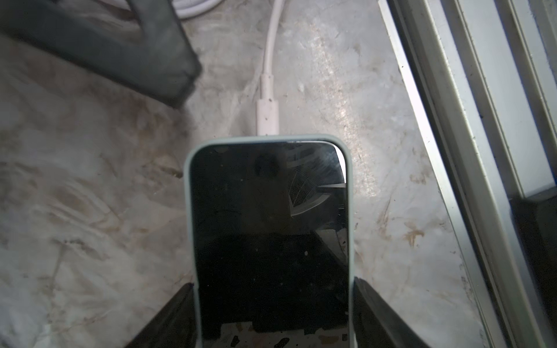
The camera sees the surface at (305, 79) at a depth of 12.8 centimeters.
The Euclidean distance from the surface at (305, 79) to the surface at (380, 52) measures 5.1 centimeters.
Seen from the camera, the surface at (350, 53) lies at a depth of 12.7 centimeters.
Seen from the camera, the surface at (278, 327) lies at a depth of 8.8 centimeters.
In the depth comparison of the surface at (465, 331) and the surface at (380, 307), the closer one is the surface at (380, 307).
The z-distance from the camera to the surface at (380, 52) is 12.6 centimeters.
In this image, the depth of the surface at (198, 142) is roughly 13.1 centimeters.
